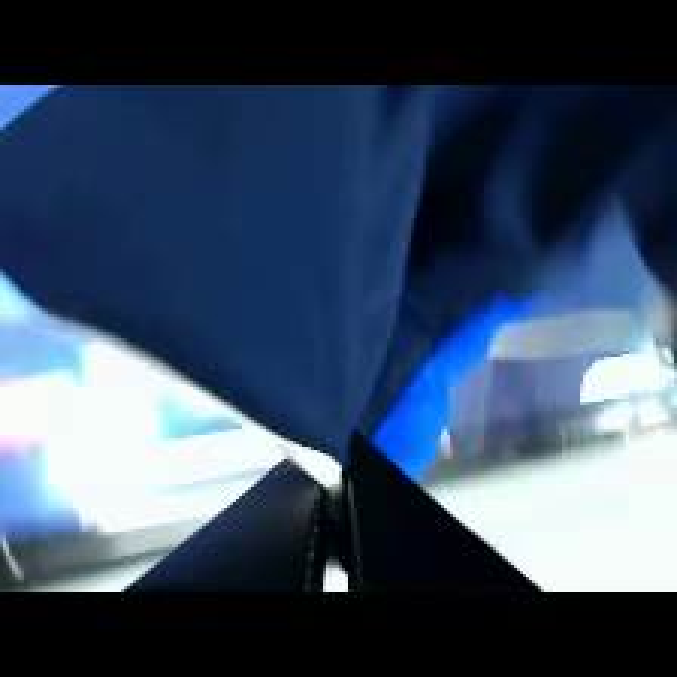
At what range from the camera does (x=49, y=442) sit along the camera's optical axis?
24.8 cm

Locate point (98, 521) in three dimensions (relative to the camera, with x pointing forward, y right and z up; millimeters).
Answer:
(269, -80, -63)

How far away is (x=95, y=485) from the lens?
0.262 metres

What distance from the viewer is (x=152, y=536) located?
280 millimetres

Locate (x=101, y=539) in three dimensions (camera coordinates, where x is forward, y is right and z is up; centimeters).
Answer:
(27.1, -8.0, -7.1)

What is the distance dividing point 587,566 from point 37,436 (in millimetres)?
308

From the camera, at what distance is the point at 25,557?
0.261m

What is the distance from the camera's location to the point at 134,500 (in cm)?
27.1

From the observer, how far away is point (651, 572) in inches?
16.92

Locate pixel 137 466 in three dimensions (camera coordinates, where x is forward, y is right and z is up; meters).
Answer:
(0.267, -0.065, -0.043)

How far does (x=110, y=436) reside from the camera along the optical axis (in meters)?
0.257

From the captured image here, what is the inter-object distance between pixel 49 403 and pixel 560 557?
0.936ft

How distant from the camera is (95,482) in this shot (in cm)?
26.1

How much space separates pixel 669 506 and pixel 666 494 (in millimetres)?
11

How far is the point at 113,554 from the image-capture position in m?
0.276

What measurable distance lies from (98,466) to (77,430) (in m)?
0.017
